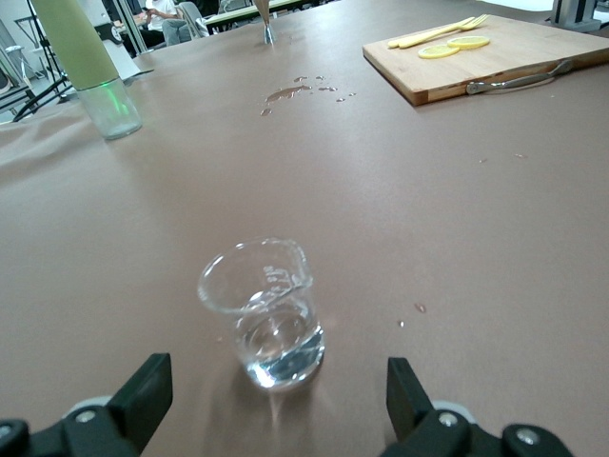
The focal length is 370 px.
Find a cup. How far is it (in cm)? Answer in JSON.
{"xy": [257, 285], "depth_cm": 24.0}
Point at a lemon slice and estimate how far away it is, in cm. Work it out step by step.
Location: (463, 42)
Edges: (447, 42), (489, 42)
Apparent size = 489 − 447 = 42 px
True size ≈ 5.6 cm
Depth = focal length × true size / apparent size = 370 × 5.6 / 42 = 49.3 cm
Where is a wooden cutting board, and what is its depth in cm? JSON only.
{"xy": [523, 48], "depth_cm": 46.7}
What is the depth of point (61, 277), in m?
0.299
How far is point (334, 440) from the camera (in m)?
0.152
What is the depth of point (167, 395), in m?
0.146
